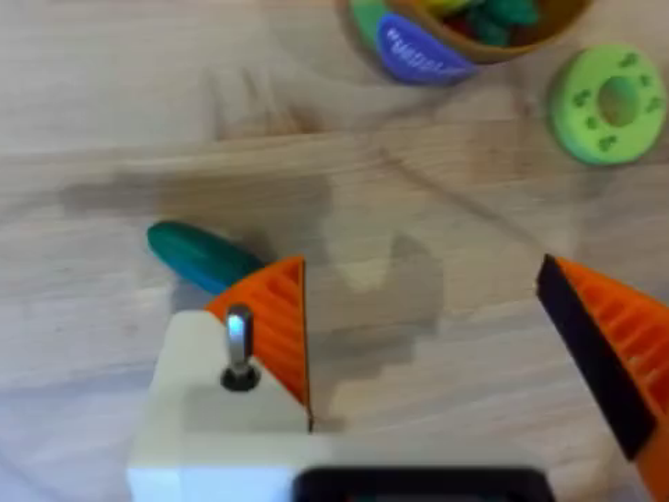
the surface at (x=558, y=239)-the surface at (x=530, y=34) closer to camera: The surface at (x=530, y=34)
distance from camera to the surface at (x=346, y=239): 0.356 m
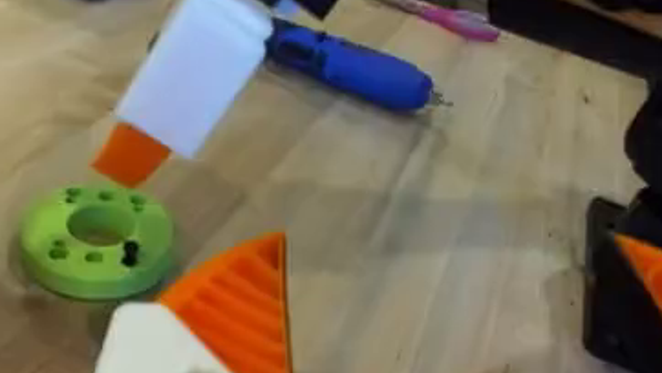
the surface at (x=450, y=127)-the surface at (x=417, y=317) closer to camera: The surface at (x=417, y=317)
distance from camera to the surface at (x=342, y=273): 0.434 m
